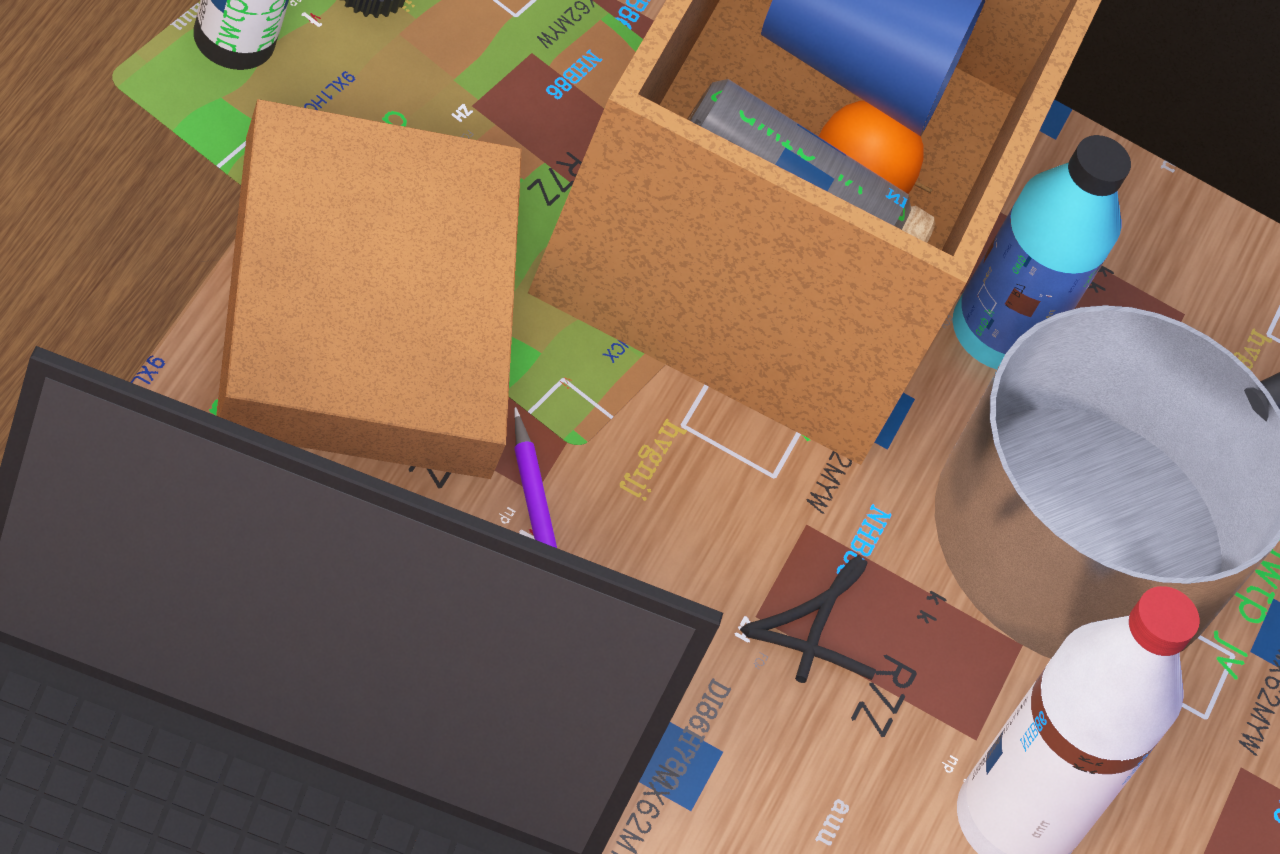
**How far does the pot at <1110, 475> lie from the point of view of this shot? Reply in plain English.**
Roughly 2.04 m from the viewpoint.

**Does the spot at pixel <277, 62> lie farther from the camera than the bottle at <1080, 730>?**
Yes.

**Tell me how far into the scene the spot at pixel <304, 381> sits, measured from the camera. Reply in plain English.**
The camera is 1.89 m from the spot at pixel <304, 381>.

